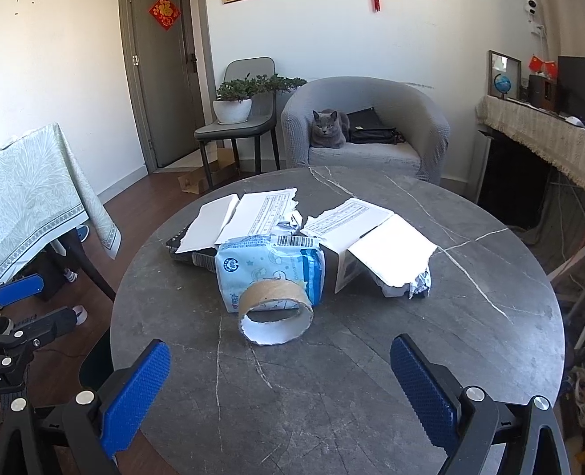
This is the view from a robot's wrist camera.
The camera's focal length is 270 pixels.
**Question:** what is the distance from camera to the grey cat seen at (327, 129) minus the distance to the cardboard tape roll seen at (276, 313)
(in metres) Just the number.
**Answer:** 0.83

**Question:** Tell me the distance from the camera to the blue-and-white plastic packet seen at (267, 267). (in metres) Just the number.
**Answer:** 0.19

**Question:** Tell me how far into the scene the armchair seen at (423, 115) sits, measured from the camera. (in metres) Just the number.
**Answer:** 1.00

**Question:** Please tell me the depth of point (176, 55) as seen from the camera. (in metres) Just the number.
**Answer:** 2.10

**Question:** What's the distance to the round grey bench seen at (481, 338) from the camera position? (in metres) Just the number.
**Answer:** 0.17

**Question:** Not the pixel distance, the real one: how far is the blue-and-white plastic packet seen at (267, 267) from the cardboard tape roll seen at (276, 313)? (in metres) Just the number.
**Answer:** 0.04

